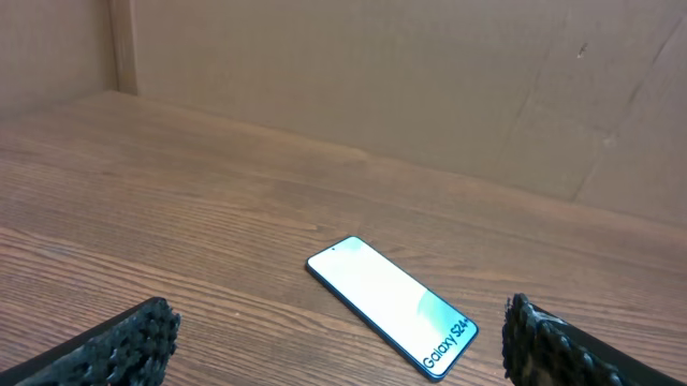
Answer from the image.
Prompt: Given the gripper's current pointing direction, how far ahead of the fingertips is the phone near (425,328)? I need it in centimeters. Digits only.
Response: 14.6

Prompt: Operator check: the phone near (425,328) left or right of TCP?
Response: right

